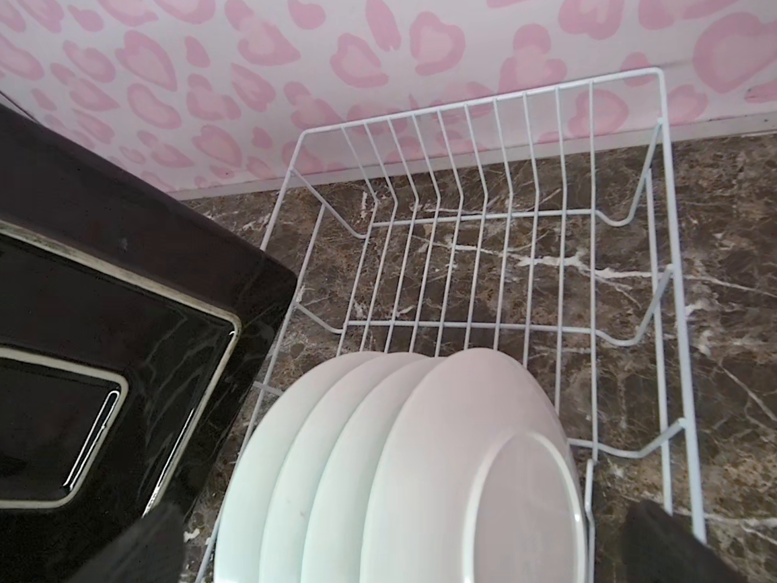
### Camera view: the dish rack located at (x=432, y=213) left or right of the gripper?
right

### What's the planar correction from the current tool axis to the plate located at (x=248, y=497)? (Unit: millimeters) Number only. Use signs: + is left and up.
(72, -105)

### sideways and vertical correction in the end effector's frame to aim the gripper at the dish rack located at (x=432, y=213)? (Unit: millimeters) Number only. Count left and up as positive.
(-43, -89)

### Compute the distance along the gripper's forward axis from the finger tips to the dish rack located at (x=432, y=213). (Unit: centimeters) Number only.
41.9

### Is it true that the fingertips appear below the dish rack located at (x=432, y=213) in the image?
yes

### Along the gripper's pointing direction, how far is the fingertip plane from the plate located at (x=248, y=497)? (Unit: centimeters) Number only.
9.0

